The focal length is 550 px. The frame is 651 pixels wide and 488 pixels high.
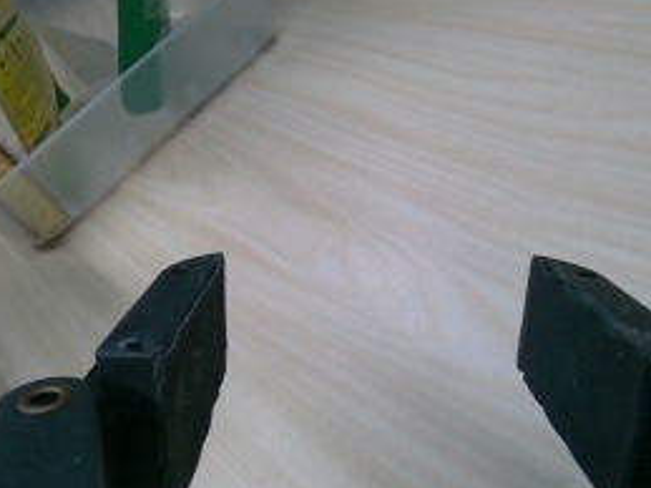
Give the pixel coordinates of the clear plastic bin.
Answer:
(167,89)

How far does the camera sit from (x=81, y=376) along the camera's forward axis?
0.24 meters

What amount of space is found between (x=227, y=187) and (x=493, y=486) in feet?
0.63

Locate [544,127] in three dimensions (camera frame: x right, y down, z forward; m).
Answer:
(0.097, -0.052, 0.243)

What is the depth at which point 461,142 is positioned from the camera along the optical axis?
0.25 meters

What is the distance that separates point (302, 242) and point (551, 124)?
122 mm

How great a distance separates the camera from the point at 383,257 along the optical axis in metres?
0.23

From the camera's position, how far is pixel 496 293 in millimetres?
199

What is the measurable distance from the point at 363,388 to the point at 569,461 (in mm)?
69

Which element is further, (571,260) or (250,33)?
(250,33)

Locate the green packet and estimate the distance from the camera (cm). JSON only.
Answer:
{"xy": [144, 26], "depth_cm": 29.1}

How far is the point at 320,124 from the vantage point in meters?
0.30

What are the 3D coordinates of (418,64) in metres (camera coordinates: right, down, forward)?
(0.051, -0.099, 0.302)

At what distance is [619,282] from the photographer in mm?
186

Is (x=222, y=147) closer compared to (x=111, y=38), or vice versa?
(x=222, y=147)

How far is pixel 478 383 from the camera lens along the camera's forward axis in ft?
0.59

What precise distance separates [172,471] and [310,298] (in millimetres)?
155

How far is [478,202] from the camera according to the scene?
0.23m

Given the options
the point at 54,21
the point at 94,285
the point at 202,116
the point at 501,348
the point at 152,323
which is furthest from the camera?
the point at 54,21
